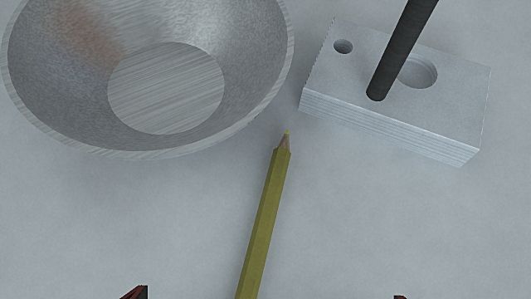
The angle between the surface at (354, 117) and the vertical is 0 degrees.
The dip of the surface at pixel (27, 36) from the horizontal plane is 61 degrees.
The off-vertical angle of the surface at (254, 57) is 41 degrees.
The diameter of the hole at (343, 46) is 0.4 inches.
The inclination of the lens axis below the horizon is 61 degrees.
